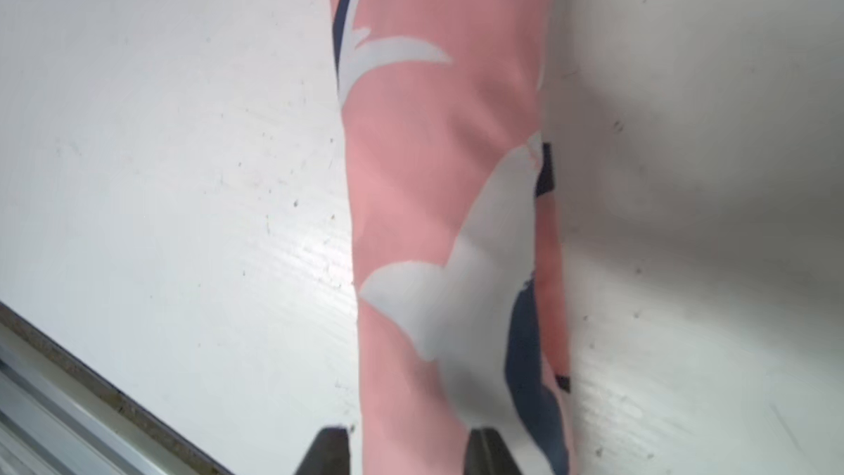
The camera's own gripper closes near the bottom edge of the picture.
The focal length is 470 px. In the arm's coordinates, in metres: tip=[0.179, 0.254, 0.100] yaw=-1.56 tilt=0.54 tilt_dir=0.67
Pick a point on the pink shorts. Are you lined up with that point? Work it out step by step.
Pink shorts: at (444, 173)
Going straight down, the gripper lands at: (432, 406)
Offset right in the picture ≈ 0.000 m
Offset up in the picture ≈ 0.052 m
Picture right, in the arm's axes = (cos(yaw), sin(yaw)) = (cos(-1.56), sin(-1.56)) = (0.011, -1.000)
Picture up, in the arm's axes = (-sin(yaw), cos(yaw)) = (1.000, 0.011)
Move = offset right * picture right + offset up * picture up = 0.000 * (0.011, -1.000) + 0.052 * (1.000, 0.011) = (0.052, 0.001) m
Goal = tip + move = (0.179, 0.254) + (0.052, 0.001) = (0.231, 0.255) m
Distance to move = sqrt(0.052^2 + 0.001^2) = 0.052 m
Lined up (within 0.02 m)? 0.052 >= 0.02, so no
